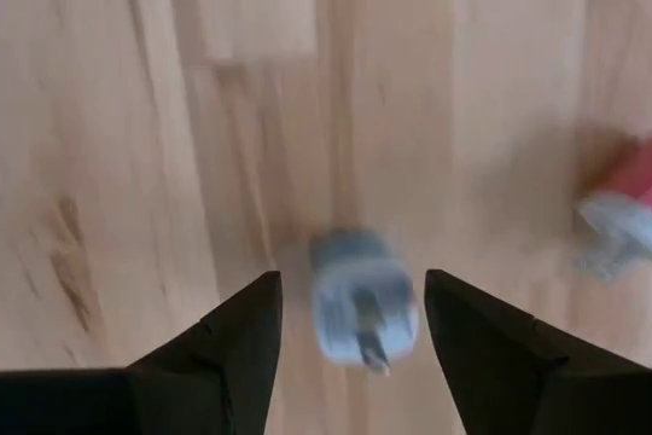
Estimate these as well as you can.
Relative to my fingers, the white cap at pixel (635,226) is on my right.
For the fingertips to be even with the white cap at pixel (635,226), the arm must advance 1.5 cm.
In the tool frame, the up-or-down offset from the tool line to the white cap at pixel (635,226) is 1.2 cm up.
